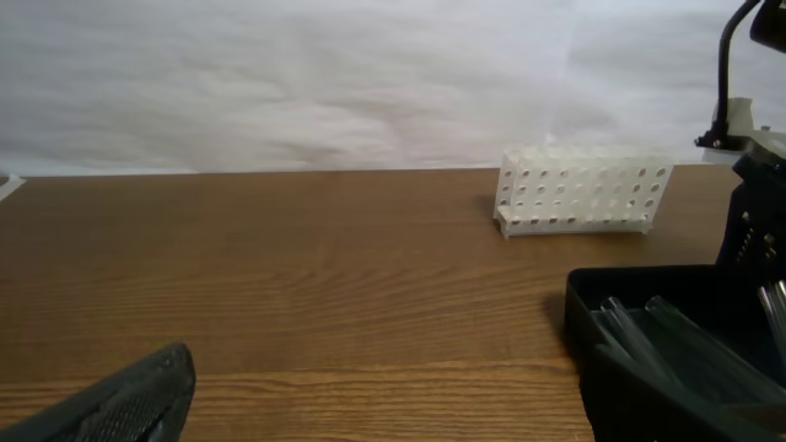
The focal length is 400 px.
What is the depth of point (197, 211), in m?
0.523
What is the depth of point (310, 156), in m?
0.619
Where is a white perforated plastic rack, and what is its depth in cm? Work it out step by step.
Pixel: (587, 189)
Edge pixels: (497, 192), (665, 187)
Span in pixels = sqrt((665 - 497)^2 + (192 - 187)^2) = 168 px
Real span ≈ 19.1 cm
Distance = focal length * real span / span in pixels = 400 * 19.1 / 168 = 45.5 cm
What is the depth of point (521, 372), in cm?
30.3
